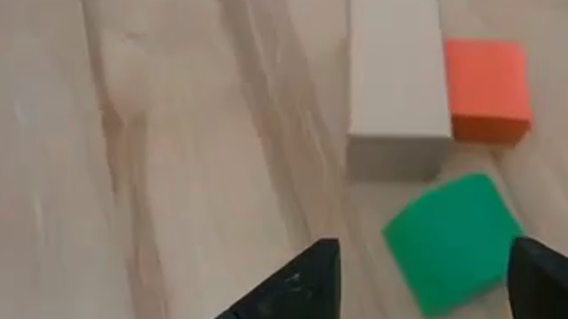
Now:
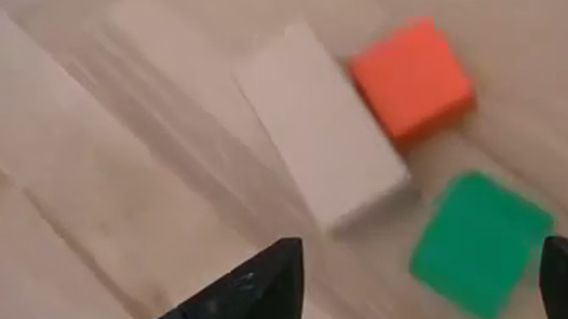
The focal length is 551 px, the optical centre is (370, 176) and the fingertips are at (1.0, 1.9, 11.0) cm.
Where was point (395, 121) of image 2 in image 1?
[459, 103]
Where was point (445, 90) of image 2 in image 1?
[508, 106]
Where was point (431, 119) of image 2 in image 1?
[486, 119]
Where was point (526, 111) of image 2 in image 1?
[553, 167]
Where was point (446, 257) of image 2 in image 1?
[423, 232]
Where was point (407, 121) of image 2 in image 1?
[467, 110]
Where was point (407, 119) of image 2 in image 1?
[468, 109]
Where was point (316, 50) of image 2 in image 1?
[432, 5]
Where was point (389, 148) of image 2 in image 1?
[449, 107]
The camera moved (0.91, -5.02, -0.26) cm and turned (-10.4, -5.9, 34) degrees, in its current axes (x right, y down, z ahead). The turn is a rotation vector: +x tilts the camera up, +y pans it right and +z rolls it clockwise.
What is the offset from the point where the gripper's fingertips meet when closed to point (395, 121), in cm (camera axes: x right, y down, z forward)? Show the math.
Match in image 1: (459, 103)
Lens distortion: small
Corrected for the turn = (459, 103) rotated by (10.4, 5.9, -34) degrees = (430, -57)
Disparity in y = -57 - 121 = -178 px
Pixels from centre = -57 - 176 = -233 px
Depth = (focal length * move down - pixels from centre * move ahead) / disparity = (551 * (-5.02) - (-233) * (-0.26)) / (-178) = (-2766.02 - 60.58) / (-178) = -2826.6 / (-178) = 15.9 cm
Right of the camera = (x - centre x) * depth / focal length = (395 - 370) * 15.9 / 551 = 0.7 cm
Down from the camera = (y - centre y) * depth / focal length = (121 - 176) * 15.9 / 551 = -1.6 cm
From the fingertips = (right, down, depth) - fingertips = (0.7, -1.6, 15.9) - (1.0, 1.9, 11.0) = (-0.3, -3.5, 4.9) cm
Between the fingers? no
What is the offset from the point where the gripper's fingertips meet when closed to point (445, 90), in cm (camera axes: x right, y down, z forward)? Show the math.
Match in image 1: (508, 106)
Lens distortion: small
Corrected for the turn = (508, 106) rotated by (10.4, 5.9, -34) degrees = (477, -86)
Disparity in y = -86 - 90 = -176 px
Pixels from centre = -86 - 176 = -262 px
Depth = (focal length * move down - pixels from centre * move ahead) / disparity = (551 * (-5.02) - (-262) * (-0.26)) / (-176) = (-2766.02 - 68.12) / (-176) = -2834.14 / (-176) = 16.1 cm
Right of the camera = (x - centre x) * depth / focal length = (445 - 370) * 16.1 / 551 = 2.2 cm
Down from the camera = (y - centre y) * depth / focal length = (90 - 176) * 16.1 / 551 = -2.5 cm
From the fingertips = (right, down, depth) - fingertips = (2.2, -2.5, 16.1) - (1.0, 1.9, 11.0) = (1.2, -4.4, 5.1) cm
Between the fingers? no
